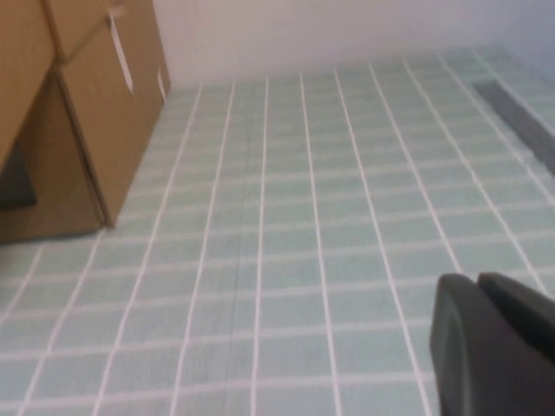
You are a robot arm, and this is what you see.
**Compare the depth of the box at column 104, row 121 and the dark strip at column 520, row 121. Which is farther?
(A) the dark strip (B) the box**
(A)

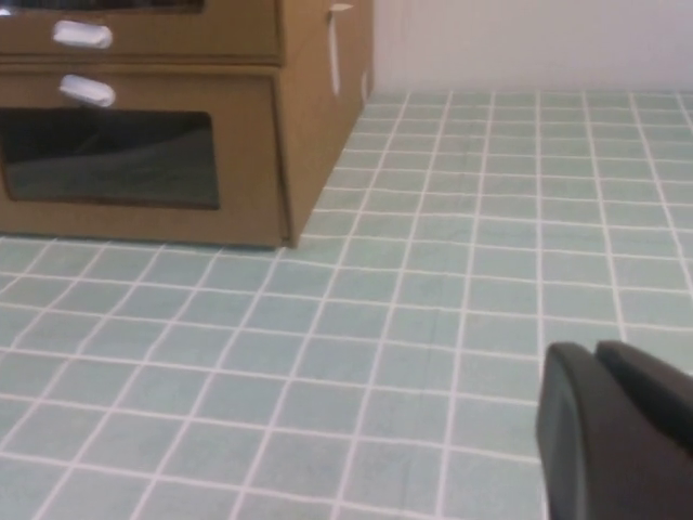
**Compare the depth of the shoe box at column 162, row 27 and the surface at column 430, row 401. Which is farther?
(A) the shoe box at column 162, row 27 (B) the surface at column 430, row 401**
(A)

